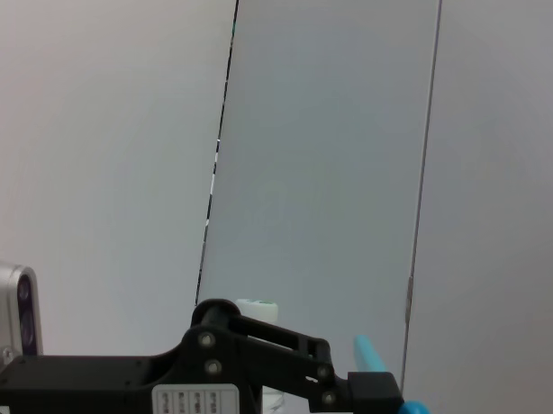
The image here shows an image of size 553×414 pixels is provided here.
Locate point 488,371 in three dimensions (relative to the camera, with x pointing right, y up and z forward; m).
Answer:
(0.191, -0.148, 0.494)

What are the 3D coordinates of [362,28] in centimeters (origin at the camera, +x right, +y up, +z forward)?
(10.7, 22.2, 68.1)

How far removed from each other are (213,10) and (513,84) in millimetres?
514

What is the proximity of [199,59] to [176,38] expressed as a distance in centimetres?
4.6

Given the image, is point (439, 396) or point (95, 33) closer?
point (439, 396)

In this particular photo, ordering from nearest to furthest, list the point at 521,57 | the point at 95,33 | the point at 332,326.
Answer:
the point at 521,57 → the point at 332,326 → the point at 95,33

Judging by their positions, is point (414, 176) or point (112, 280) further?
point (112, 280)

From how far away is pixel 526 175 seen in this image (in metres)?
0.49

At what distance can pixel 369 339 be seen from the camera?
595 mm

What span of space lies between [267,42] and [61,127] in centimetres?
32.0

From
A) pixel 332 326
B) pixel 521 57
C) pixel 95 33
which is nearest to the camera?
pixel 521 57

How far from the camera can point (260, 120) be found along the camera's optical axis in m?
0.80

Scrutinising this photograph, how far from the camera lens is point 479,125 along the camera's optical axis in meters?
0.54

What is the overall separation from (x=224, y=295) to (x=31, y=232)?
0.28 metres

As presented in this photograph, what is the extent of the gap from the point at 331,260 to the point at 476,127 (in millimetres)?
226

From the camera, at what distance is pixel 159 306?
0.82 meters

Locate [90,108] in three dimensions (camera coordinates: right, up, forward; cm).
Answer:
(-25.2, 13.4, 74.8)

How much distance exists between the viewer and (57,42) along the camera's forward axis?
71.9cm

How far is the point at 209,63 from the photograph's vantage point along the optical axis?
863 millimetres

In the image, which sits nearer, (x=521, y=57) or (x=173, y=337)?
(x=521, y=57)

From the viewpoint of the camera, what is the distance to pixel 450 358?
0.52m

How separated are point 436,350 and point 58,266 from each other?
19.28 inches

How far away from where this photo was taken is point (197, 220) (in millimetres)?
857
